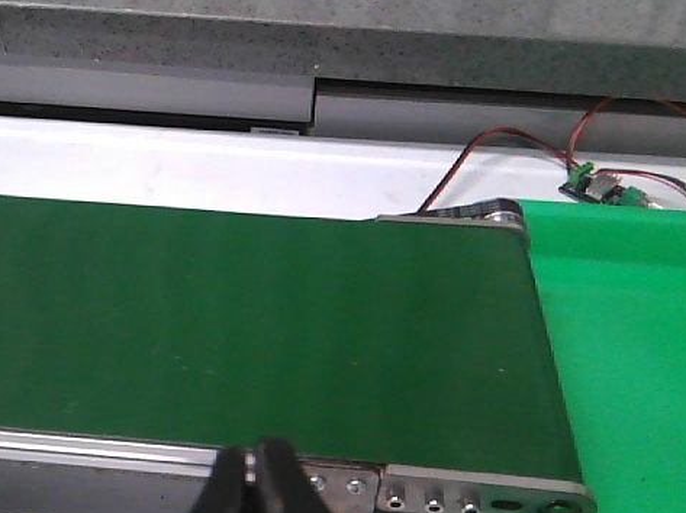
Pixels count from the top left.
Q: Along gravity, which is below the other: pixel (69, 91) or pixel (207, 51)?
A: Pixel (69, 91)
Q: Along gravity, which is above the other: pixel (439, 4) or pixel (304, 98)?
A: Pixel (439, 4)
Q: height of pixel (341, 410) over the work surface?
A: 6.7 centimeters
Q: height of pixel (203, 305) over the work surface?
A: 6.6 centimeters
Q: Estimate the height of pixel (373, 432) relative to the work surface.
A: 6.7 centimeters
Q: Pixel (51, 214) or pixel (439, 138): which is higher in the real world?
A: Pixel (51, 214)
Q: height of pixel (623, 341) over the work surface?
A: 0.0 centimeters
